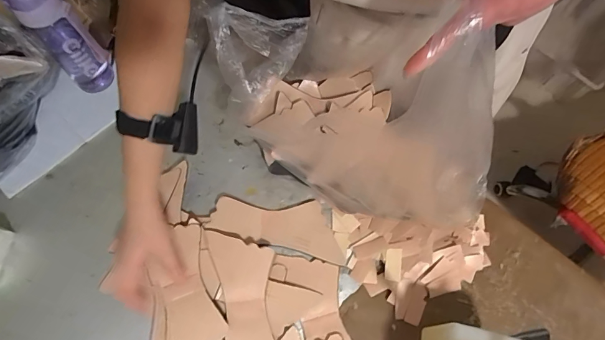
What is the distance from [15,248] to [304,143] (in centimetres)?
48.3

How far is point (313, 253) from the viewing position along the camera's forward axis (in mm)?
582

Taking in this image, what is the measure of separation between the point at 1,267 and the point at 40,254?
0.168 ft

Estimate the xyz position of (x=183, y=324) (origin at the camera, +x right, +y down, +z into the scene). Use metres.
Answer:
(-0.165, 0.214, 0.506)

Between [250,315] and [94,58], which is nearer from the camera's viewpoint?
[250,315]

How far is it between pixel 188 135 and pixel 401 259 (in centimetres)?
35.9

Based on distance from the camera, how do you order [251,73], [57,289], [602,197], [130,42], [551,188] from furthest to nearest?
[551,188] → [602,197] → [57,289] → [251,73] → [130,42]

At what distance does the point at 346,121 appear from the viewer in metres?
0.596

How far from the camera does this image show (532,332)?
0.554 meters

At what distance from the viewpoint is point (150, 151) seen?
1.476ft

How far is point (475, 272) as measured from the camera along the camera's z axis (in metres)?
0.578

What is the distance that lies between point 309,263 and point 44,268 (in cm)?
42.3

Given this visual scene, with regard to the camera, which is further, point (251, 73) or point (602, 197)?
point (602, 197)

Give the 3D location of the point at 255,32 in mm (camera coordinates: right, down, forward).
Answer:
(-66, -190, 506)

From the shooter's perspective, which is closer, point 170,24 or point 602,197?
point 170,24

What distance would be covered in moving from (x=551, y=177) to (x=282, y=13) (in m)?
1.209

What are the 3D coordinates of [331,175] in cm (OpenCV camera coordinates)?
(4.3, 0.8, 56.1)

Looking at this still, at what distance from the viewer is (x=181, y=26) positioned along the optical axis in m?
0.414

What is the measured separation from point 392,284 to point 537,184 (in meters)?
1.090

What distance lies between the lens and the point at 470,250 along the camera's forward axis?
0.574 metres

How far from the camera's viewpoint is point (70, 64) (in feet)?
1.952

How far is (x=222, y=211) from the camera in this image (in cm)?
58.6

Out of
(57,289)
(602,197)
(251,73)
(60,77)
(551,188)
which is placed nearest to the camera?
(251,73)
